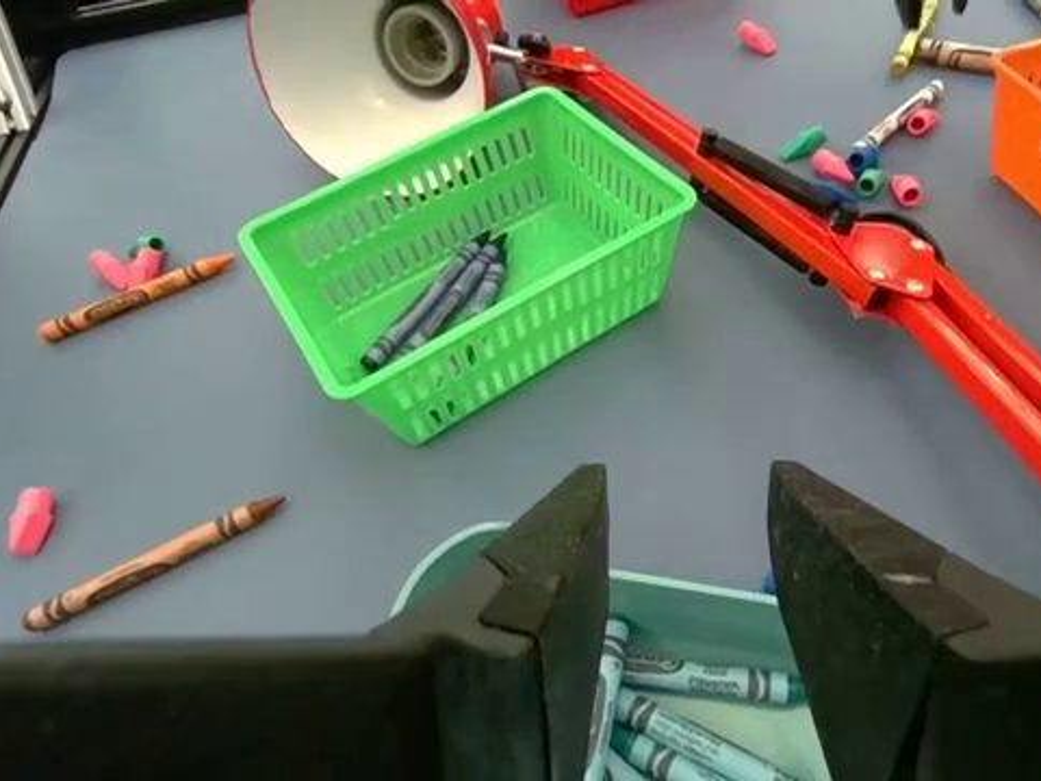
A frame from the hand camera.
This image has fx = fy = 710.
When you look at this picture and think about how far things are from the camera, which would you say is nearer, the green basket @ [532, 174] or the pink stub @ [31, 517]? Reply in plain English.
Of the green basket @ [532, 174] and the pink stub @ [31, 517], the lower depth value goes to the pink stub.

What's the green basket @ [532, 174]'s width? Reply in plain English.
The estimated width of the green basket @ [532, 174] is 0.151 m.

Kindly provide the distance between the green basket @ [532, 174] and the pink stub @ [31, 517]. Reply in plain English.
Going straight from the green basket @ [532, 174] to the pink stub @ [31, 517] covers 0.249 m.

